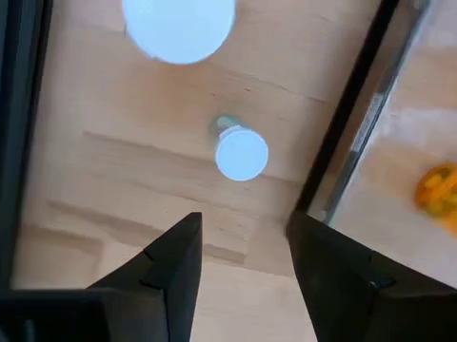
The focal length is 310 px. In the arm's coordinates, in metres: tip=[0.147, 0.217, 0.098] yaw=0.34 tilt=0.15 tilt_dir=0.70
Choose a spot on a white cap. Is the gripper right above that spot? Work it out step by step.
White cap: pixel (178, 28)
Where the gripper would land: (209, 155)
Offset right in the image ≈ -0.020 m
Offset up in the image ≈ 0.071 m
Image right, in the arm's axes = (cos(yaw), sin(yaw)) = (cos(0.34), sin(0.34)) = (0.943, 0.333)
Image up, in the arm's axes = (-sin(yaw), cos(yaw)) = (-0.333, 0.943)
Move = offset right × image right + offset up × image up = -0.020 × (0.943, 0.333) + 0.071 × (-0.333, 0.943) = (-0.043, 0.060) m
Target = tip + move = (0.147, 0.217) + (-0.043, 0.060) = (0.104, 0.277) m
Distance to move = √((-0.043)² + 0.060²) = 0.074 m
Lined up (within 0.02 m)? 0.074 ≥ 0.02, so no
